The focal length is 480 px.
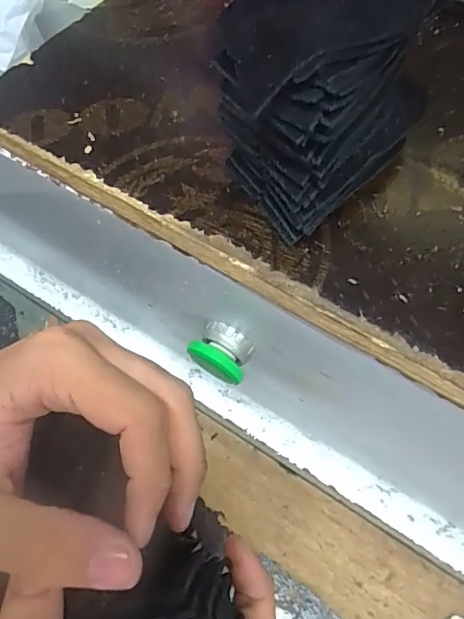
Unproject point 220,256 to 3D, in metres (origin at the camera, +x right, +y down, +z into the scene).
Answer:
(-0.006, -0.024, 0.216)

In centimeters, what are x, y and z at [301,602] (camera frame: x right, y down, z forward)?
(5.7, 24.4, 41.5)

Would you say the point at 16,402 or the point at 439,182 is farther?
the point at 439,182

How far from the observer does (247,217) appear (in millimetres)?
220

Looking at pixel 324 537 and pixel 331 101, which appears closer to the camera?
pixel 331 101

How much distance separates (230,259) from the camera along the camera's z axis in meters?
0.214

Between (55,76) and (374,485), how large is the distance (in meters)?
0.358

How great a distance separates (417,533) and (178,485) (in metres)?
0.258

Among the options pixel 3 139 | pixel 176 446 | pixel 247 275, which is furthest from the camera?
pixel 3 139

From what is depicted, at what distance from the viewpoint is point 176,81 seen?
26.2cm

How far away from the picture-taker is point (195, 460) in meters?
0.187

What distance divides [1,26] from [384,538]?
1.679 feet

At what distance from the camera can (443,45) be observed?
0.278m

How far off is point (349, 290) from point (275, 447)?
0.719 ft

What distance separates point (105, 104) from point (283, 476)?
35.3 cm

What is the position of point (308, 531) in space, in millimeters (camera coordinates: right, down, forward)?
(67, 196, 437)

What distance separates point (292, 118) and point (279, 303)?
3.21 inches

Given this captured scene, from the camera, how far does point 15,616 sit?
155 millimetres

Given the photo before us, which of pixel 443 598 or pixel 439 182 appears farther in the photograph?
pixel 443 598

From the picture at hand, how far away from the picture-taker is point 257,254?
21.2 cm

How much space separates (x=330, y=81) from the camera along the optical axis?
159 mm

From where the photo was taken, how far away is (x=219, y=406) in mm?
403

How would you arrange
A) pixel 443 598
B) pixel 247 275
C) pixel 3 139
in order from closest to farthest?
pixel 247 275 → pixel 3 139 → pixel 443 598
